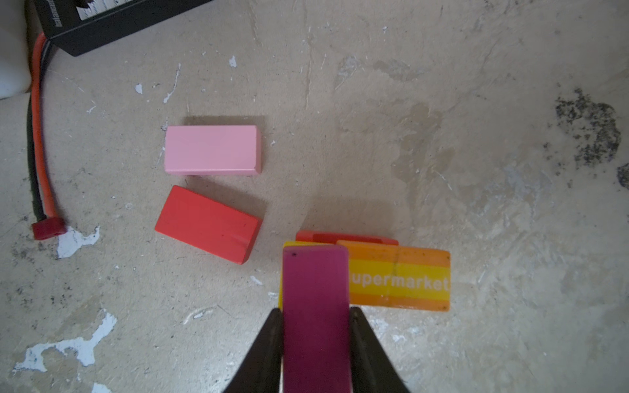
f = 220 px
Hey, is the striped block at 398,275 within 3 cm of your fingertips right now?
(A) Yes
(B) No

B

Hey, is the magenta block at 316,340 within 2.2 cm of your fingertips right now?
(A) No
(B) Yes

B

